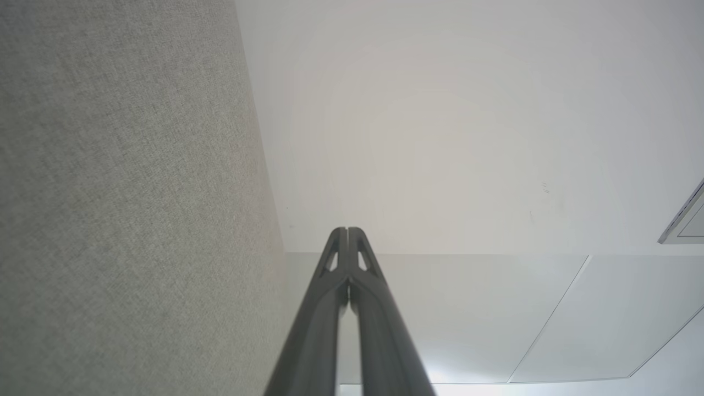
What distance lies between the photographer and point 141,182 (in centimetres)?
15.9

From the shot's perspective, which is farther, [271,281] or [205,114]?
[271,281]

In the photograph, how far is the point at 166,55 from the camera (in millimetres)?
182

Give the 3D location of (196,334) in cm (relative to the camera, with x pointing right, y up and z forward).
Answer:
(-12.1, -11.3, 20.5)

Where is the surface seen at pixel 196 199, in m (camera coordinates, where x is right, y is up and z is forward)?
(-0.123, -0.008, 0.212)

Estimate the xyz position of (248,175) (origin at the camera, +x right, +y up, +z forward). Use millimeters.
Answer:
(-122, 18, 319)

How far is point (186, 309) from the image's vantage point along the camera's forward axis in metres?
0.20

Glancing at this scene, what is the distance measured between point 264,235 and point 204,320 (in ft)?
0.53

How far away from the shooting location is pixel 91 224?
0.13 m

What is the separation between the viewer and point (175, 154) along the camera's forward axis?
0.19m

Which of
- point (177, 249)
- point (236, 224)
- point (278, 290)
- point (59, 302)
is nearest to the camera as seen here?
point (59, 302)

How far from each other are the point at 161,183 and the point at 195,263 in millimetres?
70

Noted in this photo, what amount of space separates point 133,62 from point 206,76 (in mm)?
85

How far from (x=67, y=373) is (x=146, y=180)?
0.10 metres

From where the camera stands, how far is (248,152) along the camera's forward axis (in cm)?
32.4

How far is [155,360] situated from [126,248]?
0.08 meters

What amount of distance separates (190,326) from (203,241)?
0.210 feet

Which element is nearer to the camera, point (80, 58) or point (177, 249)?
point (80, 58)

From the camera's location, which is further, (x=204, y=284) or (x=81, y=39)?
(x=204, y=284)

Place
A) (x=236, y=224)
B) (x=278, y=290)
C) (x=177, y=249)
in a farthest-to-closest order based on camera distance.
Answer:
(x=278, y=290) > (x=236, y=224) > (x=177, y=249)

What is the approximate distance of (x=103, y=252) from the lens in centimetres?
13.5

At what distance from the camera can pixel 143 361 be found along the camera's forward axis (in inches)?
6.18

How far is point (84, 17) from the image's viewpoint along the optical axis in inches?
4.86
